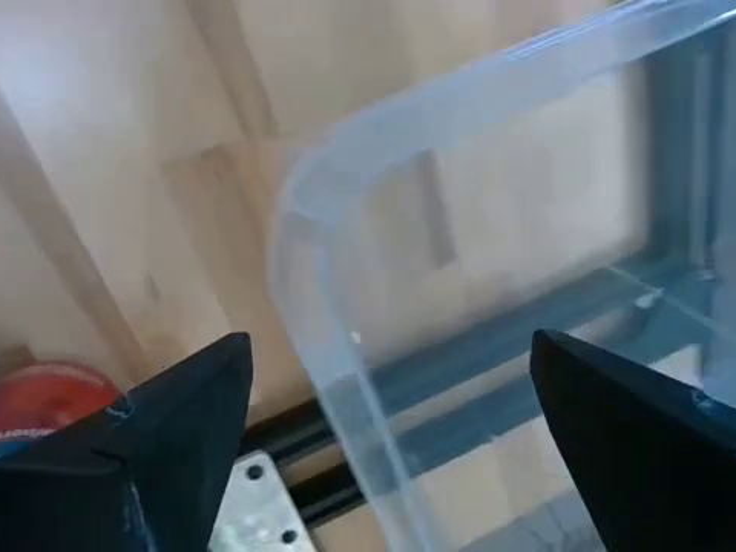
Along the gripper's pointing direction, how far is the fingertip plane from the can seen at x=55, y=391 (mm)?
83 millimeters
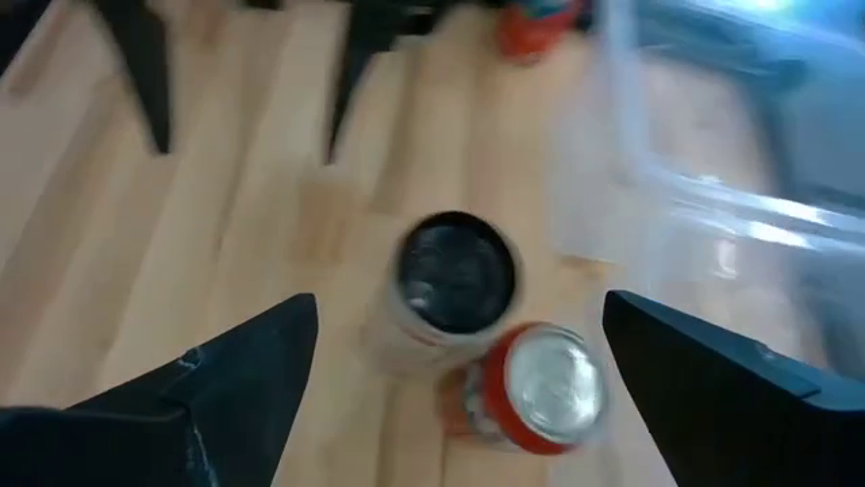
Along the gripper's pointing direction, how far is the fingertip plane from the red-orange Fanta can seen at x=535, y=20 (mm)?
363 millimeters
